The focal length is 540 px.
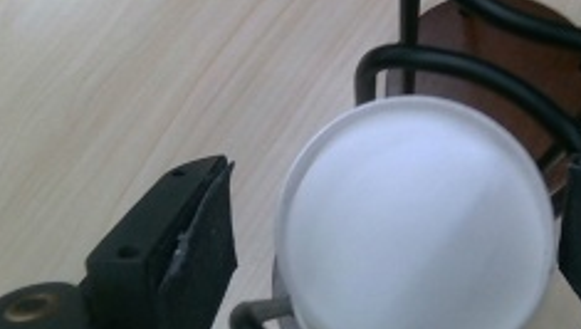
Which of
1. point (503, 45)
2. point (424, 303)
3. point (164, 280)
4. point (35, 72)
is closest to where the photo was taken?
point (164, 280)

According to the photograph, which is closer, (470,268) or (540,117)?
(470,268)

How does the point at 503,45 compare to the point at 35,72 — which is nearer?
the point at 503,45

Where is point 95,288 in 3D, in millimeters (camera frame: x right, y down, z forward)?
(-24, 16, 71)

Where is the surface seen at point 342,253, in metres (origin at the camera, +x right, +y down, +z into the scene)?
(0.010, 0.017, 0.104)

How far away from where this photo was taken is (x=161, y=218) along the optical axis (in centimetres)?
8.0

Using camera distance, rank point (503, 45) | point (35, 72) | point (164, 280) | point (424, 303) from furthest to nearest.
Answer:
point (35, 72) → point (503, 45) → point (424, 303) → point (164, 280)

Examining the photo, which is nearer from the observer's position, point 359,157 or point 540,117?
point 359,157

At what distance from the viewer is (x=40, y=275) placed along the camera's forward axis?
263 millimetres

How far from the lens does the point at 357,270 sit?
103mm

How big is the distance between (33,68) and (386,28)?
18.8 cm

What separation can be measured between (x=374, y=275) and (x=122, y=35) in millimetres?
239

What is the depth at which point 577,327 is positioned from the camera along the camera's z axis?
220mm

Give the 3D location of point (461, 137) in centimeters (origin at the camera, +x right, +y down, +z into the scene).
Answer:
(2.9, -0.5, 8.8)

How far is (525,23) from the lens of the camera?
0.417ft

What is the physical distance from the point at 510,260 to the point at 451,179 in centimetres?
1.6

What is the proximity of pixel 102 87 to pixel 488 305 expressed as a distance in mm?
249

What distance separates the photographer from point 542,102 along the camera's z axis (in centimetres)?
11.4

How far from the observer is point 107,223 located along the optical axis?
26.6cm

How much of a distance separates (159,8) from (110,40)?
0.031 metres

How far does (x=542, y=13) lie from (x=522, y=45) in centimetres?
2.0

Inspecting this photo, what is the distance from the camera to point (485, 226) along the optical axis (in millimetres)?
84

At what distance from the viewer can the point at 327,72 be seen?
0.897ft
